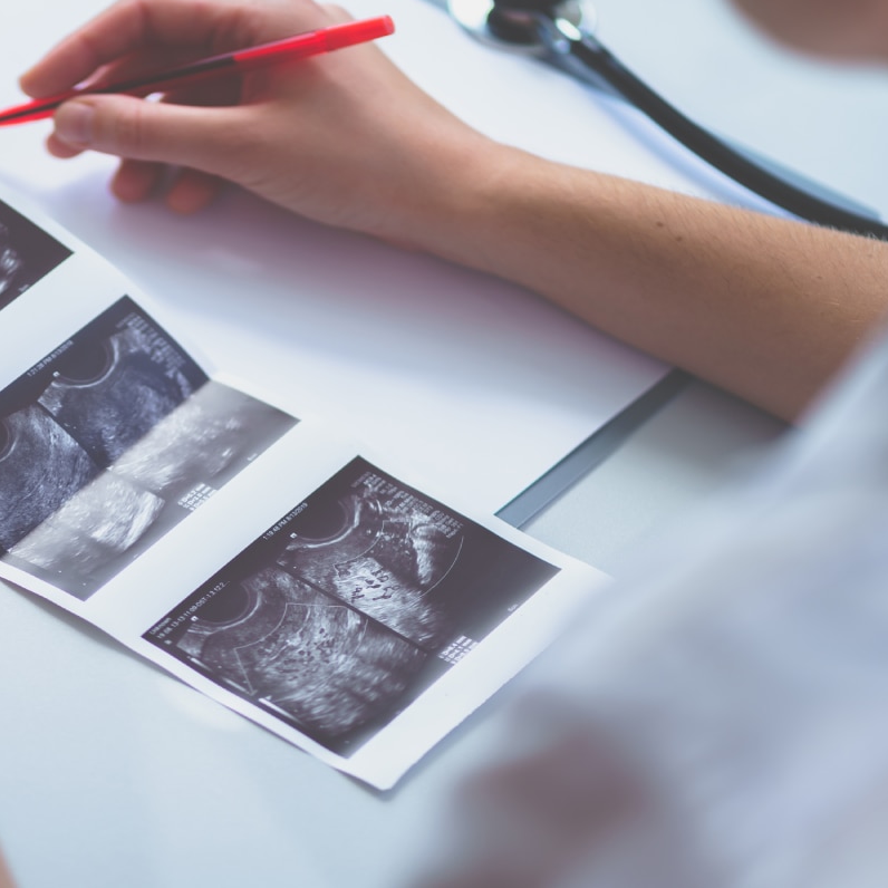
Query: Along the viewing direction, how far away is the red pen at [210, 67]? Answer in a sentence.
Result: The scene depth at the red pen at [210, 67] is 69.0 cm.
Query: depth from camera for the stethoscope chest piece
Answer in a sentence.
Result: The stethoscope chest piece has a depth from the camera of 74.3 cm.
Query: how far away is the spot at pixel [618, 706] from the camera in this shot
Answer in a sentence.
Result: In camera coordinates, the spot at pixel [618, 706] has a depth of 43.2 cm.
Query: Along the viewing direction, how far away is the spot at pixel [435, 646]? Answer in a sentence.
Result: In camera coordinates, the spot at pixel [435, 646] has a depth of 58.8 cm.
Query: Quick one: depth of the spot at pixel [319, 252]? Answer in a sentence.
Result: The spot at pixel [319, 252] lies at roughly 68.5 cm from the camera.
Query: Find the depth of the spot at pixel [375, 264]. Answer in a sentence.
Result: The picture puts the spot at pixel [375, 264] at a depth of 68.3 cm.
Query: In three-dimensional space, how far apart are the stethoscope chest piece at [519, 2] and the red pen at [210, 67]? Answer in a sentence.
Result: The distance of the stethoscope chest piece at [519, 2] from the red pen at [210, 67] is about 12.1 cm.
